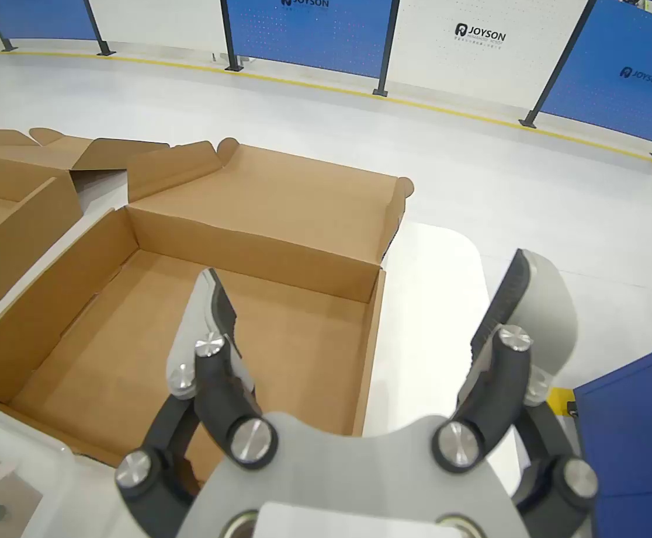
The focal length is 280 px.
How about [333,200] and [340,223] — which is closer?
[340,223]

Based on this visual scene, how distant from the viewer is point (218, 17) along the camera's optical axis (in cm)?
252.1

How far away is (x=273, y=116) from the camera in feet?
7.271

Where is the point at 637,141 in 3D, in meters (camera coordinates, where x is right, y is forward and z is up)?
(3.095, 2.296, 1.259)

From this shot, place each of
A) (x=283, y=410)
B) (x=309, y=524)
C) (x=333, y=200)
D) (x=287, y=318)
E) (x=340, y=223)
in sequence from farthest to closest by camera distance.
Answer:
(x=333, y=200) > (x=340, y=223) > (x=287, y=318) > (x=283, y=410) > (x=309, y=524)

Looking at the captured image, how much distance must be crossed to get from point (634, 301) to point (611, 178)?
1448 mm

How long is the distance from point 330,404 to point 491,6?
3.060m

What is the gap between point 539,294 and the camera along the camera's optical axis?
8.0 centimetres

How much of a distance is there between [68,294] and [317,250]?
26.2cm

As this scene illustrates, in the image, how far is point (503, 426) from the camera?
0.207 feet

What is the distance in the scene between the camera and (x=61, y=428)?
248 millimetres

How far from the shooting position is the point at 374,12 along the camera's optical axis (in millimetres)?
2176

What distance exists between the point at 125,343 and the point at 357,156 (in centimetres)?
190.2

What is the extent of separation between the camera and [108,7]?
2.615 m

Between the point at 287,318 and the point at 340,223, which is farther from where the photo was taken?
the point at 340,223

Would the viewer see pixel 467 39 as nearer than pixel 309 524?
No

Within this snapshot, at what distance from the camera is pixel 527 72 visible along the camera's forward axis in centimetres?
219.8

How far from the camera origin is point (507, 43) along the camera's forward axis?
207.5cm

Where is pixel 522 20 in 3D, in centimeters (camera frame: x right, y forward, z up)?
(158.3, 192.1, 201.2)

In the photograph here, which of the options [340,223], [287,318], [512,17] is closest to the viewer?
[287,318]

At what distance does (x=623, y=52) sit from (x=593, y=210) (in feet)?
4.719

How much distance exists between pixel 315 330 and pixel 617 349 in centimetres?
158.7

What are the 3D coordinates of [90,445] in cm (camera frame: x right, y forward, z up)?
(-19.5, 23.8, -14.7)
